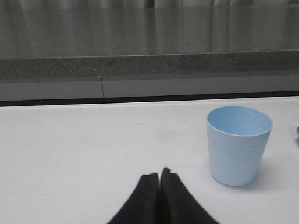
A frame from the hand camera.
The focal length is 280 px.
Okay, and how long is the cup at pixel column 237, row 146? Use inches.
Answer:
4.1 in or so.
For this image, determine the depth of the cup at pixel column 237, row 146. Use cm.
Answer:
Roughly 32.2 cm.
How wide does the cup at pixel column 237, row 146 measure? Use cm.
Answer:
Around 6.6 cm across.
